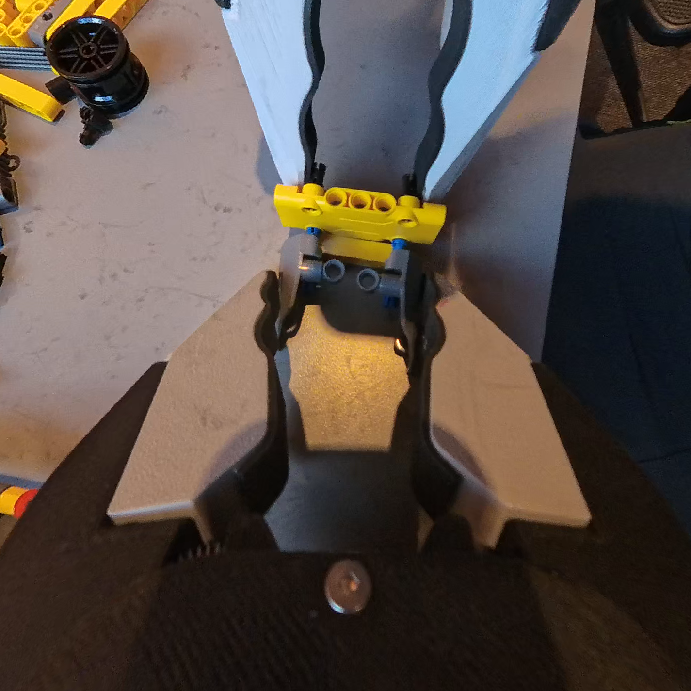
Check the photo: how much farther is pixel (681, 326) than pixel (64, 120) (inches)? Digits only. 3.0
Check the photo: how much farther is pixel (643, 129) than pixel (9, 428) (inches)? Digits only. 5.5
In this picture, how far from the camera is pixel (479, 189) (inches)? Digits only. 6.2
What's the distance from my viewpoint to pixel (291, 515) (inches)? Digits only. 5.6
